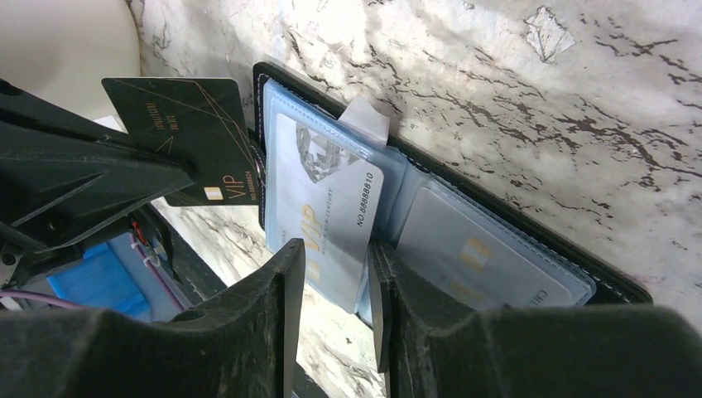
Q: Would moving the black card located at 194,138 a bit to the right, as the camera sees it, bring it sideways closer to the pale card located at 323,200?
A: Yes.
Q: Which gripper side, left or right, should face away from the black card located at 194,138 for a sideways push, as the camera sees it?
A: Right.
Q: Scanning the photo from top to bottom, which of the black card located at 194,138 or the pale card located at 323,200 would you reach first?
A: The black card.
